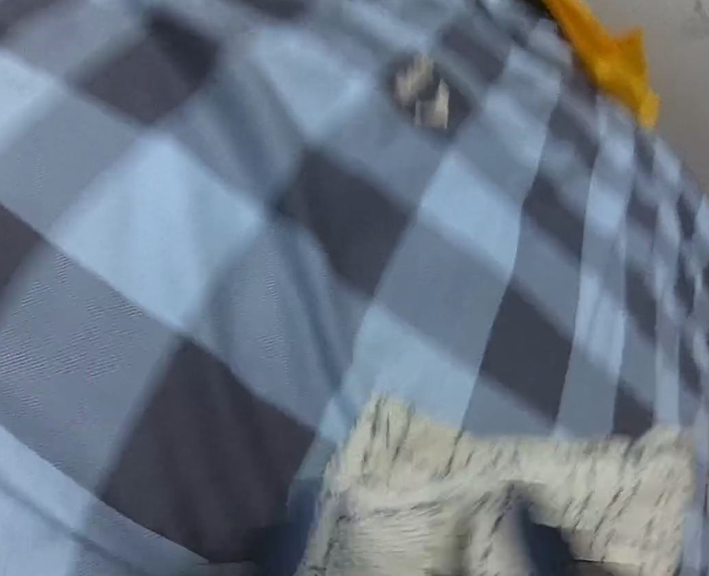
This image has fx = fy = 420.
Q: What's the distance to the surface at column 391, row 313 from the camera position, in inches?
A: 9.0 inches
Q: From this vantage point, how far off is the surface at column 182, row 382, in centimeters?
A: 16.8 centimeters
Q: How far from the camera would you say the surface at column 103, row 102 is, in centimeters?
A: 19.4 centimeters
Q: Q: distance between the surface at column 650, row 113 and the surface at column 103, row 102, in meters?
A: 0.900 meters
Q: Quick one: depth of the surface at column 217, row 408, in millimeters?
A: 171 millimeters
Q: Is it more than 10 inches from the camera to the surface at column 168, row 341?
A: no
